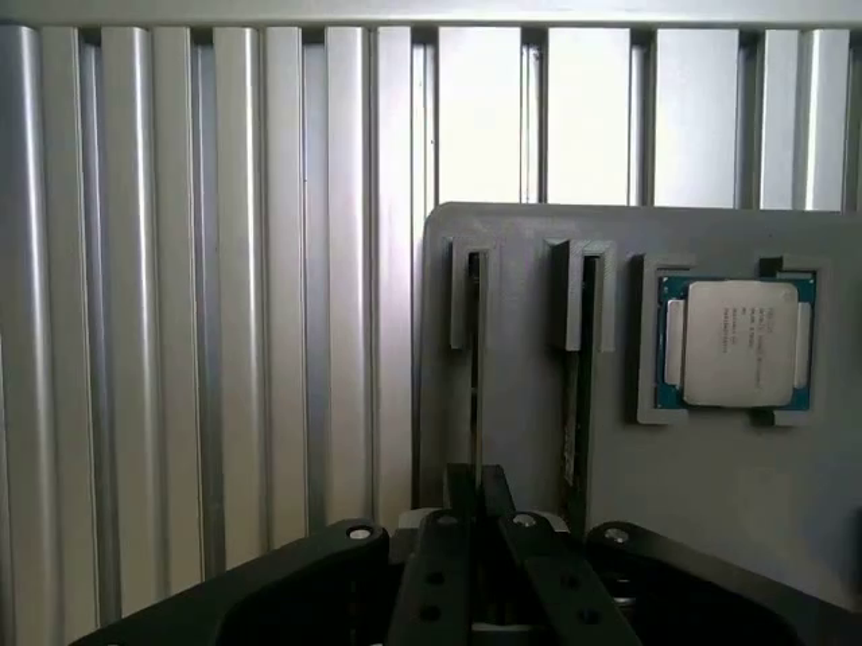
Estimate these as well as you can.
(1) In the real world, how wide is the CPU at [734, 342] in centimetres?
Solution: That'd be about 5.1 cm.
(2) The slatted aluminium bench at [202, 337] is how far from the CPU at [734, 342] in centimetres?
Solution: I'd say 18.6 cm.
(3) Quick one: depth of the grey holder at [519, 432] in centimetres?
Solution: Maybe 18.8 cm.
